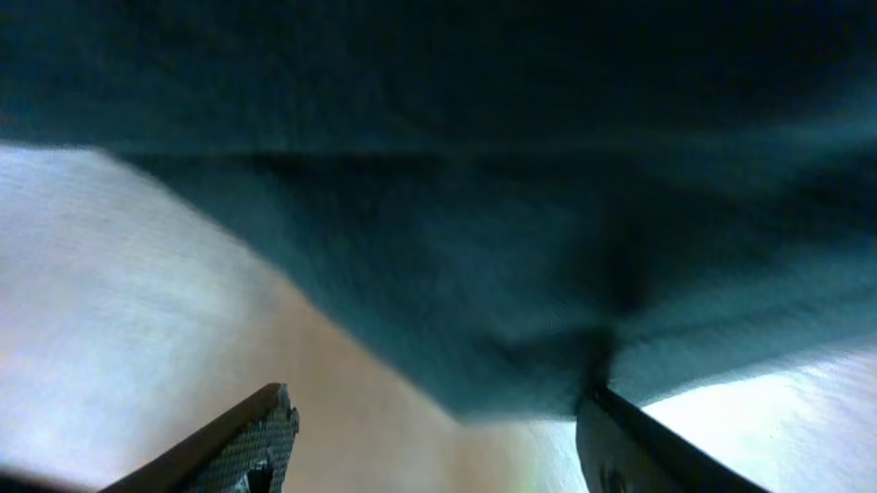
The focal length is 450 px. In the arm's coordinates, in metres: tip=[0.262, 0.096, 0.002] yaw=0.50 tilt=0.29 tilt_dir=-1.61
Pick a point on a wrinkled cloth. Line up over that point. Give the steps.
Wrinkled cloth: pixel (535, 177)
Spot straight below the gripper: (445, 346)
Error right in the picture ≈ 0.015 m
Error up in the picture ≈ 0.046 m
Picture right, in the arm's axes = (cos(yaw), sin(yaw)) = (cos(0.50), sin(0.50)) = (0.878, 0.479)
Picture up, in the arm's axes = (-sin(yaw), cos(yaw)) = (-0.479, 0.878)
Move = error right × picture right + error up × picture up = 0.015 × (0.878, 0.479) + 0.046 × (-0.479, 0.878) = (-0.009, 0.048) m
New position = tip + move = (0.262, 0.096) + (-0.009, 0.048) = (0.253, 0.144) m
Distance to move = √((-0.009)² + 0.048²) = 0.049 m
Lined up before the move (within 0.02 m)? 0.049 ≥ 0.02, so no
